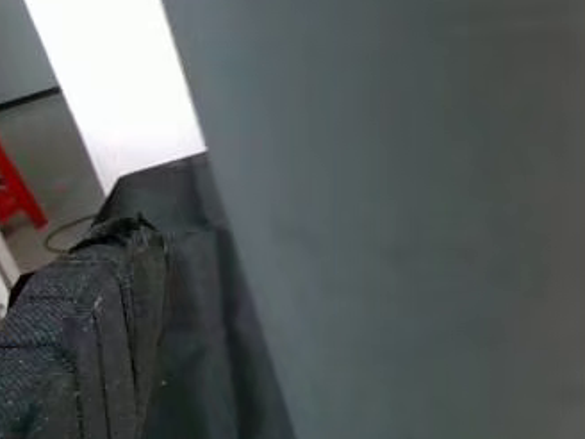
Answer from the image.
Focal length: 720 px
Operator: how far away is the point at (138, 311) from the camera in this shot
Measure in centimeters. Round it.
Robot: 9cm.
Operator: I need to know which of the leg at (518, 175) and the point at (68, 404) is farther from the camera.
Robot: The point at (68, 404).
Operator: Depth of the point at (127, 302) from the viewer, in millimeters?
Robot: 87mm.
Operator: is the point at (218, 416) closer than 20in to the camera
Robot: Yep.
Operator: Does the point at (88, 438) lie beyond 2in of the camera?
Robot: Yep.
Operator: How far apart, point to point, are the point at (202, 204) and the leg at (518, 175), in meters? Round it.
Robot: 0.48m.
